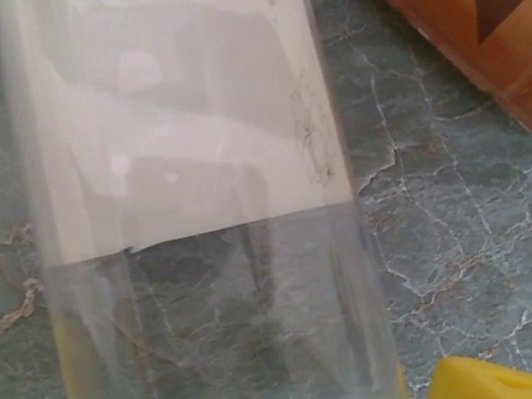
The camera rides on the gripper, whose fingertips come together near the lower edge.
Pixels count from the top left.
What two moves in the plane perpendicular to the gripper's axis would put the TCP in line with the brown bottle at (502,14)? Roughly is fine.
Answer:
0.06 meters right, then 0.06 meters up
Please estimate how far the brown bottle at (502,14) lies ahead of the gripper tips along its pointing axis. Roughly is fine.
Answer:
0.03 meters
